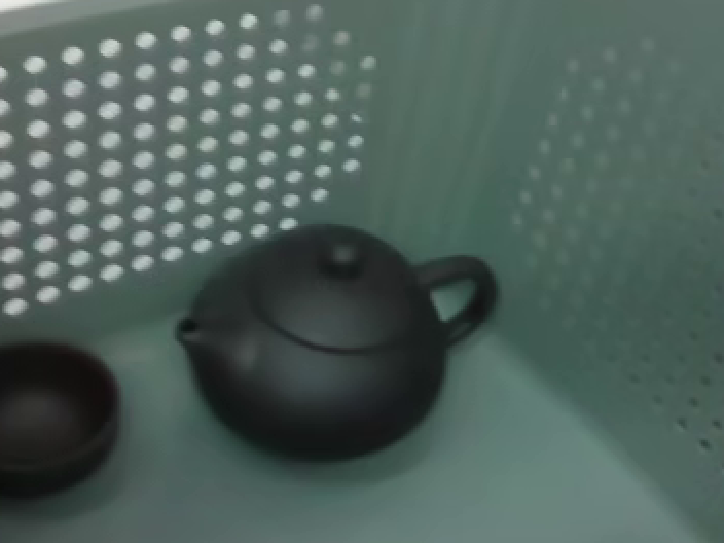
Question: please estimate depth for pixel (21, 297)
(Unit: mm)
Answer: 375 mm

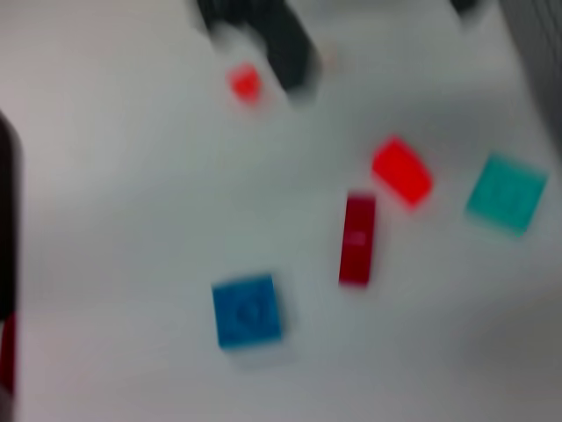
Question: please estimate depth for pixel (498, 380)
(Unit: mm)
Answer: 245 mm

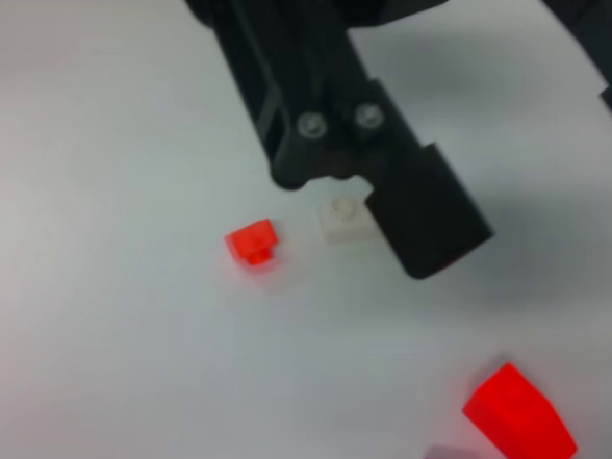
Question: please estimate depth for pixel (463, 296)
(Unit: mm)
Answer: 225 mm

